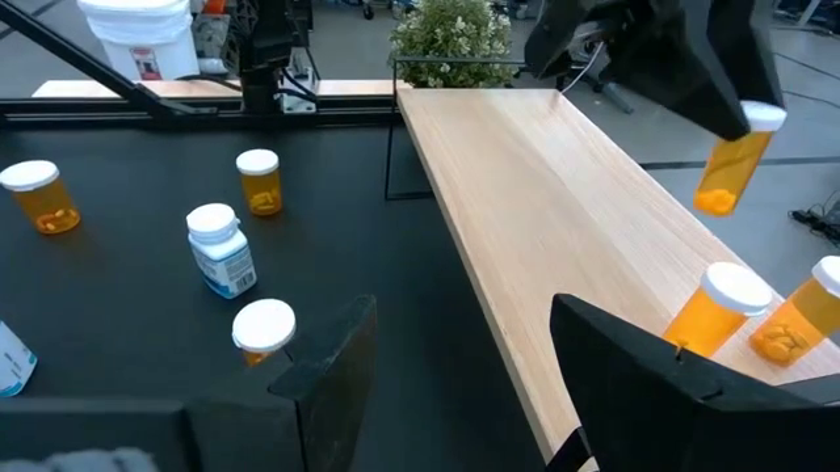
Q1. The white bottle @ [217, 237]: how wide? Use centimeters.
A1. 4.9 cm

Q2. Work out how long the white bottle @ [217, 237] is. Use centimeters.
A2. 8.9 cm

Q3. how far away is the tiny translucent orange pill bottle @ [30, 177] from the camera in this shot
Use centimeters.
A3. 41.9 cm

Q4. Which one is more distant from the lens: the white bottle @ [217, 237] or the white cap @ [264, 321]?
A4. the white bottle

